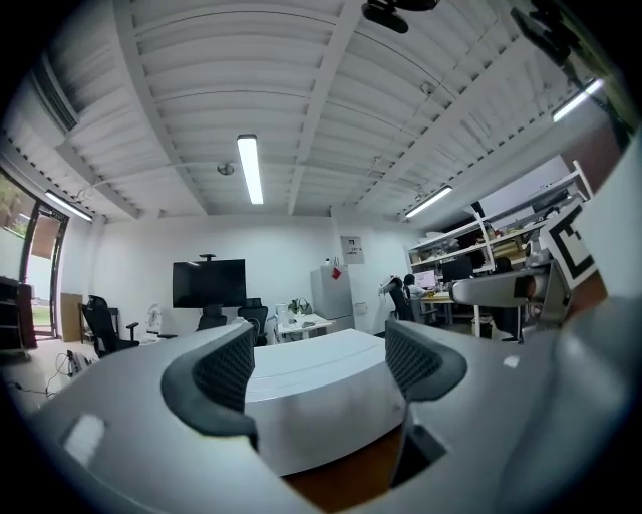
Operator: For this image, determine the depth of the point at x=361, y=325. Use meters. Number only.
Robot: 2.67
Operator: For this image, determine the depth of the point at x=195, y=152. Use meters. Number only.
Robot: 1.37
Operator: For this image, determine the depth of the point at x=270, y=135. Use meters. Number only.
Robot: 1.47
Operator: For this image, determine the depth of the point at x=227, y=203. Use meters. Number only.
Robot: 2.50
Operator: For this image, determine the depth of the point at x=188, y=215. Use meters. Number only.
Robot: 2.40
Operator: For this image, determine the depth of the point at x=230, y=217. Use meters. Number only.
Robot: 2.67
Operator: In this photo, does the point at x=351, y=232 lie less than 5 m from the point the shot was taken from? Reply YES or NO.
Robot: YES
